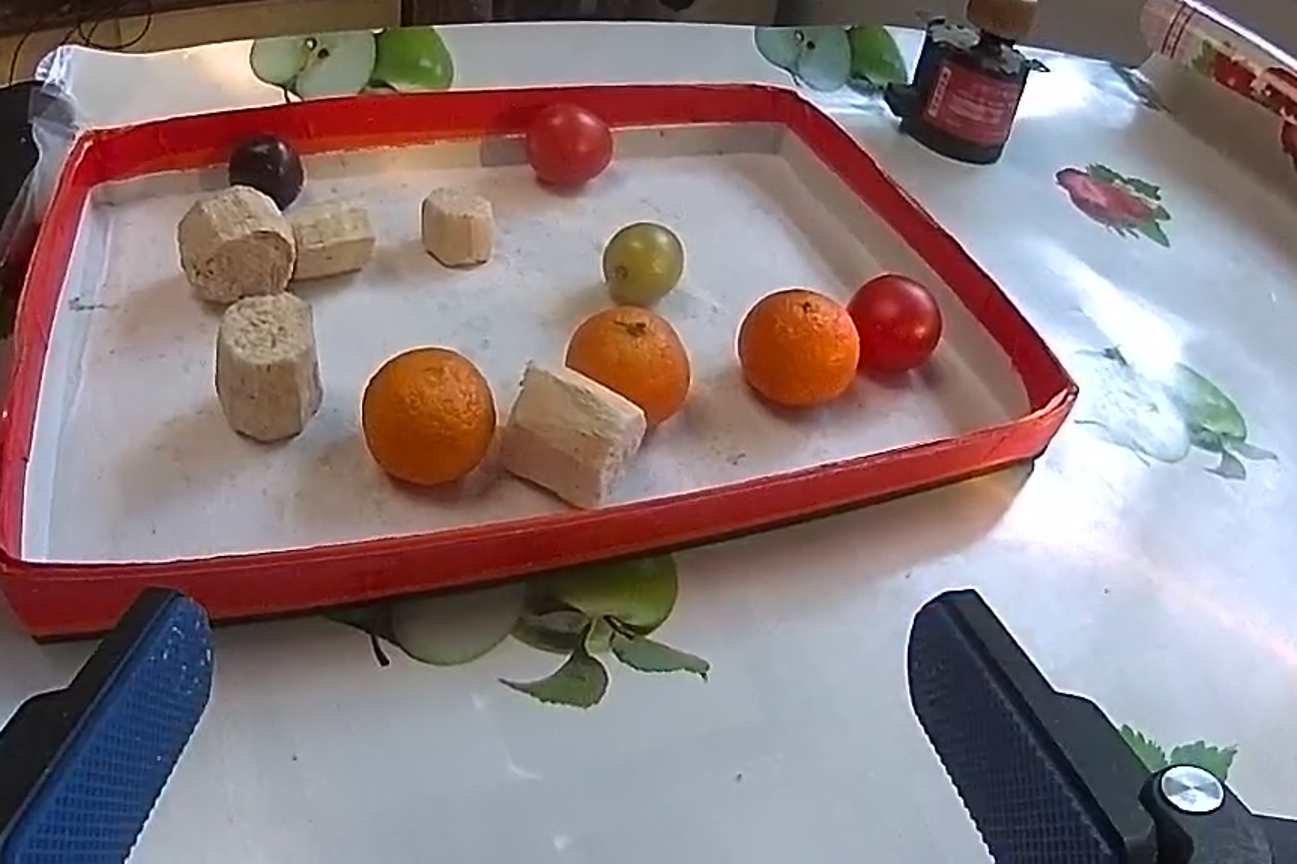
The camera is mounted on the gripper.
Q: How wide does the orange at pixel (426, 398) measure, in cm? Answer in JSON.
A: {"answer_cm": 3.4}
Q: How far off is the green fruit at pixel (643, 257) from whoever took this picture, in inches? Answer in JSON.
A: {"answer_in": 11.6}
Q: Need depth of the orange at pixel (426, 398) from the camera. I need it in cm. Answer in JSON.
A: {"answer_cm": 22.5}
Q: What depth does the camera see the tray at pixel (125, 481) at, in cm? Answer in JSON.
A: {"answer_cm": 22.7}
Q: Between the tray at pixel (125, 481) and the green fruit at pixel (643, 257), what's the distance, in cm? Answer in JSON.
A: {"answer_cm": 17.1}
